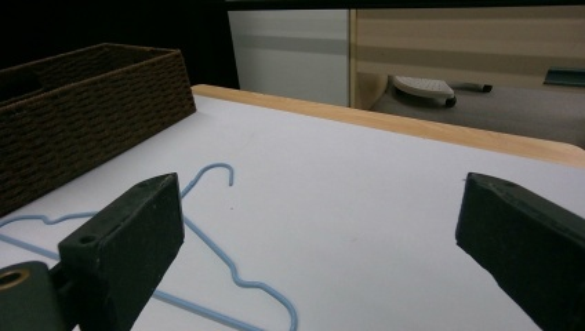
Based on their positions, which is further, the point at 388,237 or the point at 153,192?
the point at 388,237

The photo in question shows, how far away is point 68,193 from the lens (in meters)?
0.41

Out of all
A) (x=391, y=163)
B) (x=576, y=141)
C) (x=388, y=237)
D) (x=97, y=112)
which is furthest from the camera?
(x=576, y=141)

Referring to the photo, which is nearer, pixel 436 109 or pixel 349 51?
pixel 349 51

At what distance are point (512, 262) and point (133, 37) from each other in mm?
1382

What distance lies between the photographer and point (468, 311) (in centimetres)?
22.7

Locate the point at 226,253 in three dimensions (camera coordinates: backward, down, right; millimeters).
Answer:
(-298, 88, -65)

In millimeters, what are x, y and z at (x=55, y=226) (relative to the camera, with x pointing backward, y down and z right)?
(-355, 74, -281)

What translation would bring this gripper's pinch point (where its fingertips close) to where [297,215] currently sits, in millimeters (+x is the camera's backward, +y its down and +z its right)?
(-218, 49, -3)

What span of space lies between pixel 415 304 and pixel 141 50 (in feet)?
2.10

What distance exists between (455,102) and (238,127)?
159.3 cm

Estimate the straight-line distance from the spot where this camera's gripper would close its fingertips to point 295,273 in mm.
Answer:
183

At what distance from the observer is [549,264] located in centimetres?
6.6

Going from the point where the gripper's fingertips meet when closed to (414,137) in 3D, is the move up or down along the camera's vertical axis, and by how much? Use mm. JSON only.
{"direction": "up", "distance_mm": 47}

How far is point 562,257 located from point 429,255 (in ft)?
0.75

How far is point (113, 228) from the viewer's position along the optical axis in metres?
0.06

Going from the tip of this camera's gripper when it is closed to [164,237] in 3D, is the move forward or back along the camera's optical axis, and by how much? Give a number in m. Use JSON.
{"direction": "back", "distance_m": 0.030}

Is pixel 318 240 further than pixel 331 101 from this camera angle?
No

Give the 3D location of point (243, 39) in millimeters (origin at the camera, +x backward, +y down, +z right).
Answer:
(-1653, -696, -268)

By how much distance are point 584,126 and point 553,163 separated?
1.46m

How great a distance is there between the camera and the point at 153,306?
256 mm

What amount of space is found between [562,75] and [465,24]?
1.239 feet

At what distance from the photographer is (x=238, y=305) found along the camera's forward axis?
0.823ft

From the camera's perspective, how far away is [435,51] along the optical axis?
1254 mm

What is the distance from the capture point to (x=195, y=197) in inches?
14.71

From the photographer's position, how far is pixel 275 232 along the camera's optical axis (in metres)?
0.31

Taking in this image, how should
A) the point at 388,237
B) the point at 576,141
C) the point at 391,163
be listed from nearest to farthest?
the point at 388,237 → the point at 391,163 → the point at 576,141
